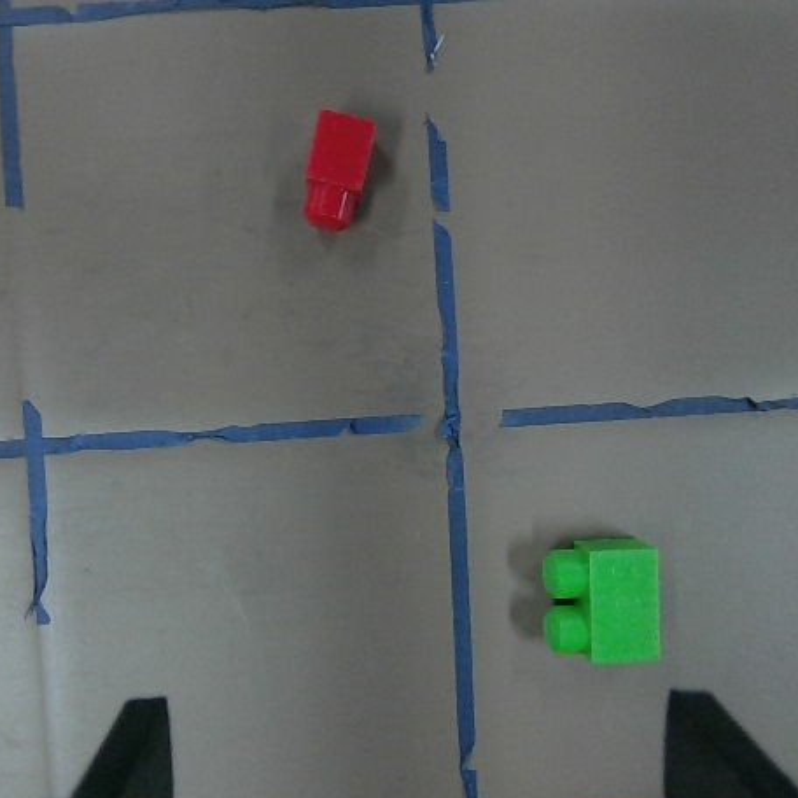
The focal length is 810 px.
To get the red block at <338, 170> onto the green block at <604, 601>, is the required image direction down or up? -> down
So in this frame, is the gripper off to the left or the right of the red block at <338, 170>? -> right
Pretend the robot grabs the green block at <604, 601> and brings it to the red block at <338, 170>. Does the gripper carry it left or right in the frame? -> left
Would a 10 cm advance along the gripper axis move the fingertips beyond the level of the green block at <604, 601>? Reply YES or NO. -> NO
